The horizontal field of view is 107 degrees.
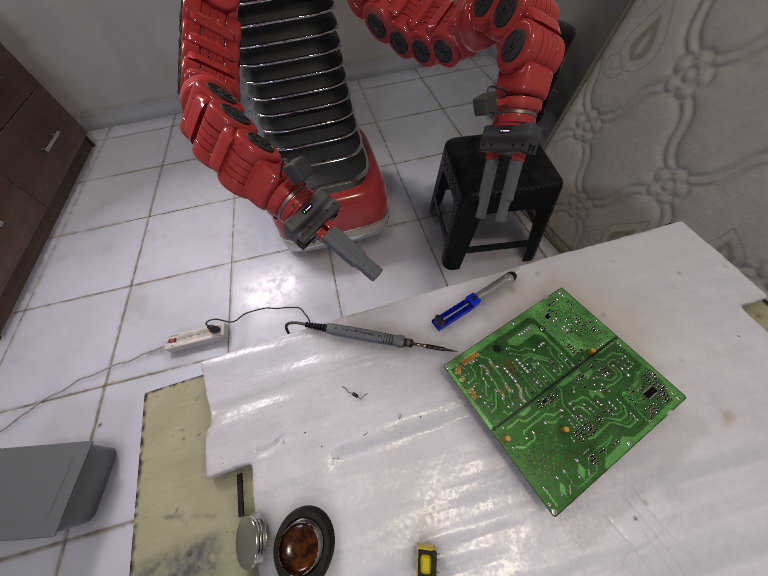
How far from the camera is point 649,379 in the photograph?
392mm

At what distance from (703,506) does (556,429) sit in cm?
18.2

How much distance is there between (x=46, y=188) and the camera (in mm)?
1334

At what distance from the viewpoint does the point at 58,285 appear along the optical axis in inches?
46.02

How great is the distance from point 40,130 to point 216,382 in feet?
6.200

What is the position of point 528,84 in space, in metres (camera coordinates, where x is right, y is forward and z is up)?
(0.207, 0.409, 0.291)

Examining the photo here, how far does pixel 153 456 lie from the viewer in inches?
16.68

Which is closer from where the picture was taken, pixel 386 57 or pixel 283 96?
pixel 283 96

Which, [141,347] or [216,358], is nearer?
[216,358]

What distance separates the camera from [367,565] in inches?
13.20

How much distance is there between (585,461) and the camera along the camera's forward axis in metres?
0.350

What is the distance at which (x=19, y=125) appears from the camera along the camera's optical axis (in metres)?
1.284

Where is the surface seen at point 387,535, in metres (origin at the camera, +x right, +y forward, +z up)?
(0.004, 0.348, -0.302)

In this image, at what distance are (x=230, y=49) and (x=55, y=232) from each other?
1.491 metres

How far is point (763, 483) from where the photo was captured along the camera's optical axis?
1.152 ft

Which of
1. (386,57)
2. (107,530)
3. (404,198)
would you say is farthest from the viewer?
(386,57)

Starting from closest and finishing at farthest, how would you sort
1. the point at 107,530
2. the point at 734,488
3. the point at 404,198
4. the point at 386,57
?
the point at 734,488
the point at 107,530
the point at 404,198
the point at 386,57

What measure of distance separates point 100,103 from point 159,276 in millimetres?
1418

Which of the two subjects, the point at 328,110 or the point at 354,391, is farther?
the point at 328,110

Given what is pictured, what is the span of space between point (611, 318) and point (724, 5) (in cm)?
71.5

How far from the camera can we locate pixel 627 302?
1.591 feet

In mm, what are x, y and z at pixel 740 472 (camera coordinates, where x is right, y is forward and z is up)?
(446, 358, -231)

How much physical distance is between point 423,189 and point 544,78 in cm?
92.3
